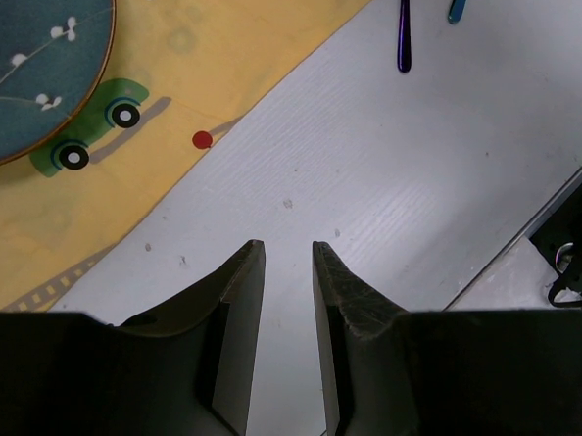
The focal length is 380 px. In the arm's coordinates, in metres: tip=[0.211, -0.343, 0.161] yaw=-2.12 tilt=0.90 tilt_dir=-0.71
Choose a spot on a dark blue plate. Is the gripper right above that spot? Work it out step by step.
Dark blue plate: pixel (50, 14)
Going straight down, the gripper lands at: (257, 227)
Error right in the picture ≈ -0.135 m
Error up in the picture ≈ 0.142 m
Picture right, in the arm's axes = (cos(yaw), sin(yaw)) = (cos(-2.12), sin(-2.12)) = (-0.522, -0.853)
Picture up, in the arm's axes = (-sin(yaw), cos(yaw)) = (0.853, -0.522)
Move = error right × picture right + error up × picture up = -0.135 × (-0.522, -0.853) + 0.142 × (0.853, -0.522) = (0.192, 0.041) m
New position = tip + move = (0.211, -0.343) + (0.192, 0.041) = (0.403, -0.302) m
Length of the move = √(0.192² + 0.041²) = 0.196 m
Lined up (within 0.02 m)? 0.196 ≥ 0.02, so no
